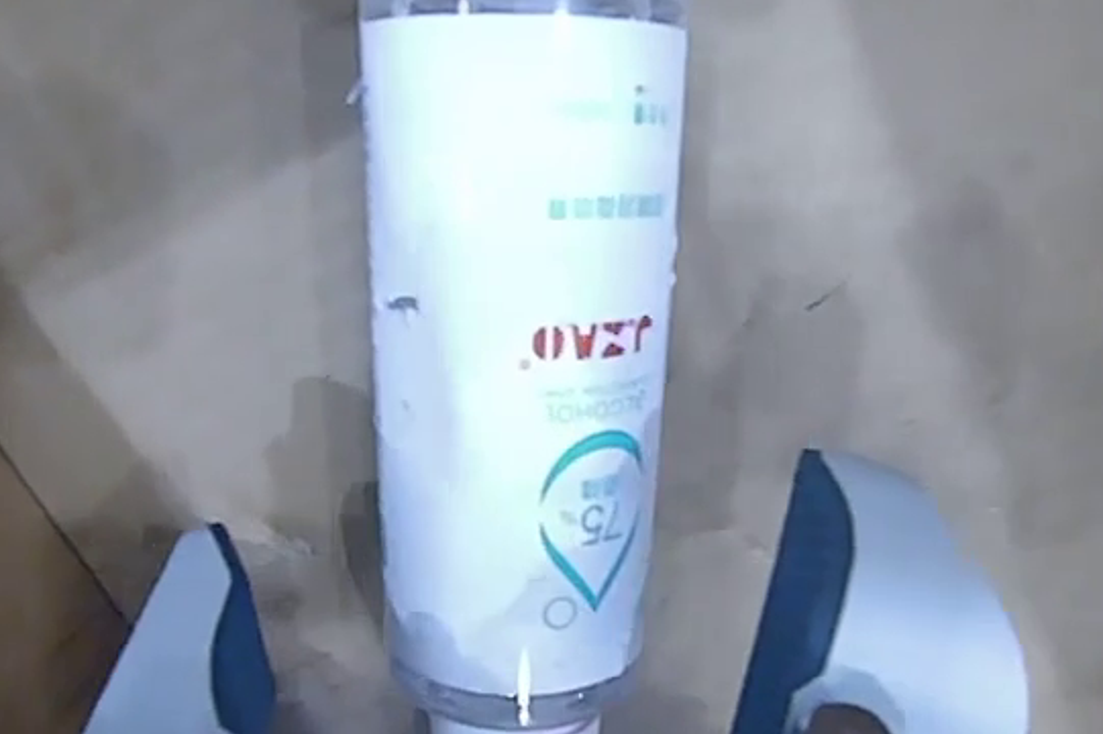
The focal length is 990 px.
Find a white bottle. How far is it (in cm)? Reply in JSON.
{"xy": [520, 88], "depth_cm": 9.9}
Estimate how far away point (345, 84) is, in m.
0.141
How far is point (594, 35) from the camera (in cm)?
9.9
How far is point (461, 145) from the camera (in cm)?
10.1
